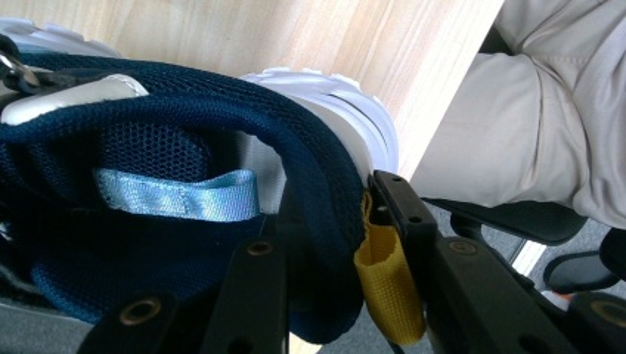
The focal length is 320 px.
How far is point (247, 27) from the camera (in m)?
0.25
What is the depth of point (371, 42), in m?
0.26
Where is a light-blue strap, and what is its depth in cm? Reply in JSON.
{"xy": [217, 199], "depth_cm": 10.1}
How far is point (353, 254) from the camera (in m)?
0.08
